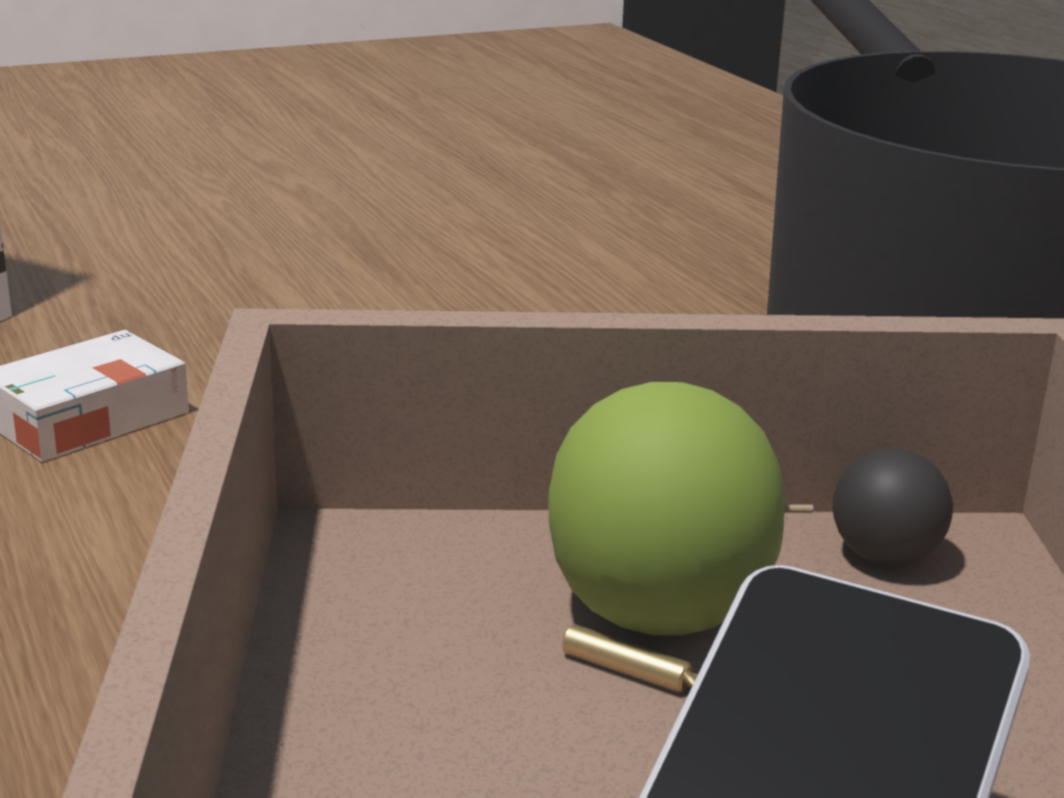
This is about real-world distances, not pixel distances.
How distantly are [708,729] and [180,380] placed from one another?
31.6cm

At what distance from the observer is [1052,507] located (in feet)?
1.77

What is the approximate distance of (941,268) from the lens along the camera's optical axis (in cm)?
60.8

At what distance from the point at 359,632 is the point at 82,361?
0.20m

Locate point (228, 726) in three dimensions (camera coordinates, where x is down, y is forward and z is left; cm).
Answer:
(9.3, 43.7, 8.6)

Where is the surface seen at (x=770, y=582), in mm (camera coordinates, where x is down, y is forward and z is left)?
(49, 409, -63)

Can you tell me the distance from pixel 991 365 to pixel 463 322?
186mm

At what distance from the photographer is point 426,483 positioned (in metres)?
0.55

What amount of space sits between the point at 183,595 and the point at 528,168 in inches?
24.22

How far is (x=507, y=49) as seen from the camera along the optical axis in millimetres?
1243

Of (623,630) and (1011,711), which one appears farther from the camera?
(623,630)

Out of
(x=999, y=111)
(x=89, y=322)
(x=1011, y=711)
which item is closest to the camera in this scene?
(x=1011, y=711)

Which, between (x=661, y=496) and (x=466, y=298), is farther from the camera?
(x=466, y=298)

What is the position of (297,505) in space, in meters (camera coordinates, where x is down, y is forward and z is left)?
(0.038, 0.554, 0.084)

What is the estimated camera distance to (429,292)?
75.8cm

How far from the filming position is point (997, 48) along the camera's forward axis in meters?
4.85

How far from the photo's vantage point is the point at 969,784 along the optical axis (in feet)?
1.18

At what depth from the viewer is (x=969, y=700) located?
0.37 metres

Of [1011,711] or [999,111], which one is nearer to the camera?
[1011,711]

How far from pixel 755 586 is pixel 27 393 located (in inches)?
12.34

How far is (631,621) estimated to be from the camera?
1.526 feet

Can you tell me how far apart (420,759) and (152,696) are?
4.50 inches

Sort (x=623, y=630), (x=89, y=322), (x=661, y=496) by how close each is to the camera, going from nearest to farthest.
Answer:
(x=661, y=496) < (x=623, y=630) < (x=89, y=322)
